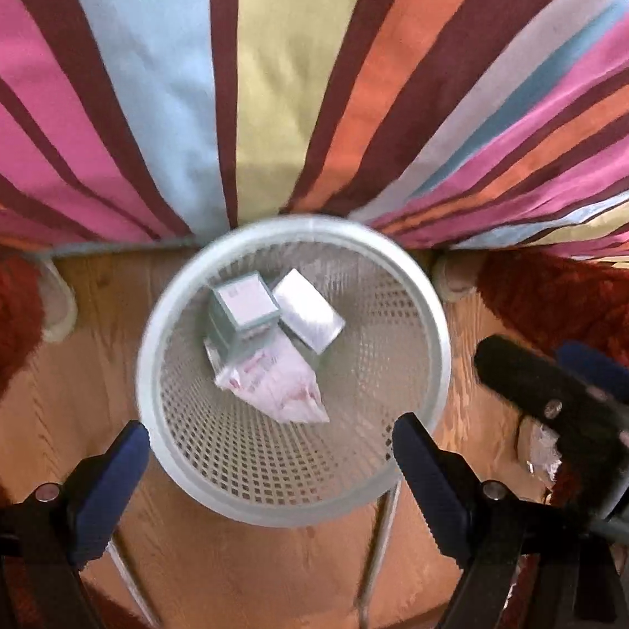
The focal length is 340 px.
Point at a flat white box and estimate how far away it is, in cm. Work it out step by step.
Pixel: (308, 315)
Edges: (288, 328), (321, 295)
Apparent size = sqrt((321 - 288)^2 + (328 - 295)^2) = 47 px
Physical size ≈ 4.8 cm
Distance = focal length * physical size / apparent size = 340 * 4.8 / 47 = 34.7 cm
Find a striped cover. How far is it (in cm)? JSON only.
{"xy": [160, 88], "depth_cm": 7.7}
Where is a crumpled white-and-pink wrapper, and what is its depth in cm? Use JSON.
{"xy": [271, 383], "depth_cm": 33.9}
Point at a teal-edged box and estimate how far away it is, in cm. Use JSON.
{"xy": [244, 313], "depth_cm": 28.5}
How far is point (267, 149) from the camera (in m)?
0.123
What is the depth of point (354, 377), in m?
0.367
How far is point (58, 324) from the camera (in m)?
0.395
